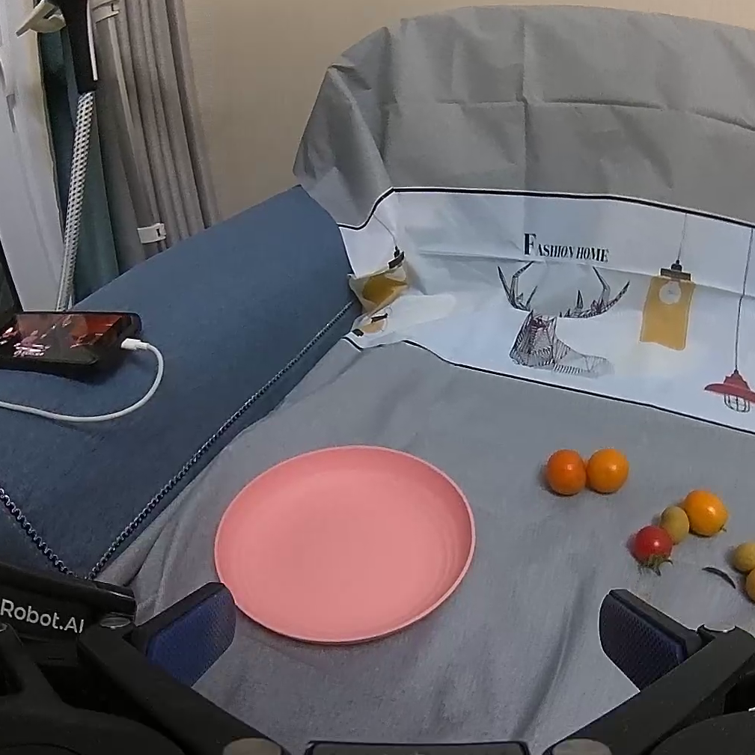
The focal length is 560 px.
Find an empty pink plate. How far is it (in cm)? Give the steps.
Pixel: (343, 542)
Endpoints: (214, 558), (475, 532)
Size in the image = sqrt((475 - 214)^2 + (558 - 532)^2) = 262 px
Real size ≈ 20.1 cm
Distance from the camera = focal length * real size / size in the image = 560 * 20.1 / 262 = 43.0 cm
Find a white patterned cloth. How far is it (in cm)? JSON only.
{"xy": [686, 318], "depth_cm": 65.5}
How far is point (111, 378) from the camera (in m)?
0.39
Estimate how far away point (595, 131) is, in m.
0.59
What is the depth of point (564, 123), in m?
0.60
